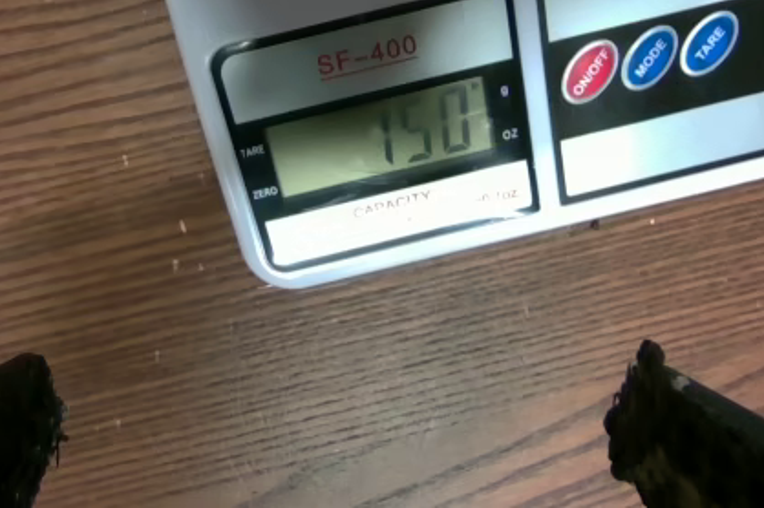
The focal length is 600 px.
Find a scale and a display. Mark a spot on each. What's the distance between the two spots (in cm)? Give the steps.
Scale: pixel (487, 77), depth ≈ 13.7 cm
Display: pixel (413, 130), depth ≈ 13.9 cm
Difference in the image plane ≈ 2.0 cm
Depth difference = 13.9 − 13.7 = 0.2 cm
Straight-line distance = √(difference in the image plane² + depth difference²) = √(2.0² + 0.2²) = 2.0 cm
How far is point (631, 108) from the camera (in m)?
0.142
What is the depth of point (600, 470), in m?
0.181
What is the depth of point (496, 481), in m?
0.179
